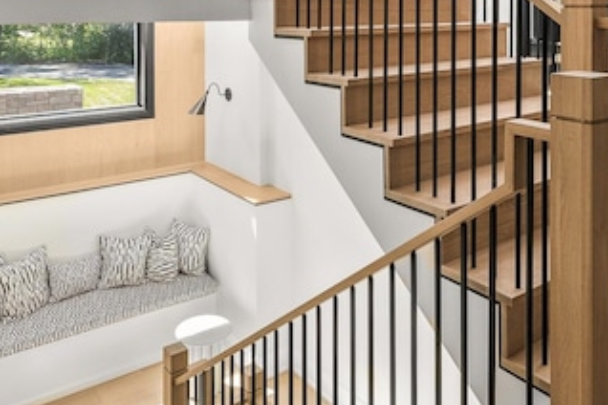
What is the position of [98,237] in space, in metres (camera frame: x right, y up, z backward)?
(-1.56, -0.26, -5.42)

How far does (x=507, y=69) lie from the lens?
3299 millimetres

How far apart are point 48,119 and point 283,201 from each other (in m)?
1.87

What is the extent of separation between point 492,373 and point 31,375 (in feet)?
12.3

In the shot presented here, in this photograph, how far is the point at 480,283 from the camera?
2.09 metres

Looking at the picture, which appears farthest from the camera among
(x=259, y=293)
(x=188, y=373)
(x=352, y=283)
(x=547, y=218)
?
(x=259, y=293)

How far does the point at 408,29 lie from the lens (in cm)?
323

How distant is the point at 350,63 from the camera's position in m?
3.07

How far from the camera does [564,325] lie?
1390mm

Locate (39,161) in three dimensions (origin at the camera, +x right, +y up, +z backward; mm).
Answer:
(-1953, 310, -5258)

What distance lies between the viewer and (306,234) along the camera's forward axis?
4.96 m

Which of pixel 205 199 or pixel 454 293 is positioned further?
pixel 205 199

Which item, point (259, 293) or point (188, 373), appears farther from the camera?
point (259, 293)

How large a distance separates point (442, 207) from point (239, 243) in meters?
3.04

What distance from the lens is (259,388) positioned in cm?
346

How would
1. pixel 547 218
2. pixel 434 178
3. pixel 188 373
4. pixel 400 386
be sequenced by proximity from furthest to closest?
pixel 400 386 > pixel 188 373 > pixel 434 178 > pixel 547 218

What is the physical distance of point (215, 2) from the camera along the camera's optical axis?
3328 mm

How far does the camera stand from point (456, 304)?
2220mm

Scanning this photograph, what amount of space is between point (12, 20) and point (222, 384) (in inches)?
70.0

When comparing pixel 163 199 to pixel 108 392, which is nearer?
pixel 108 392

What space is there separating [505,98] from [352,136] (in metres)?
1.09

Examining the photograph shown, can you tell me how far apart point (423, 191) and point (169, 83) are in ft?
12.1

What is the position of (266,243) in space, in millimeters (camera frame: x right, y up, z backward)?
(-258, -280, -4969)
